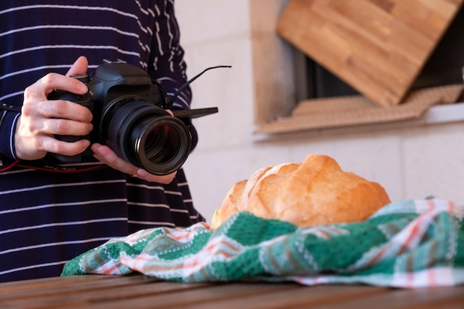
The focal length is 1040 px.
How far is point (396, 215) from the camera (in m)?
1.070
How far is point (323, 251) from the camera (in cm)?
101.6
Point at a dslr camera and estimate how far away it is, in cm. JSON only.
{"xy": [133, 118], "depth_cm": 127.7}
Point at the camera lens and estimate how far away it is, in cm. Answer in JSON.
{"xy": [147, 136], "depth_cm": 131.3}
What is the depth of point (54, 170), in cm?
152.4
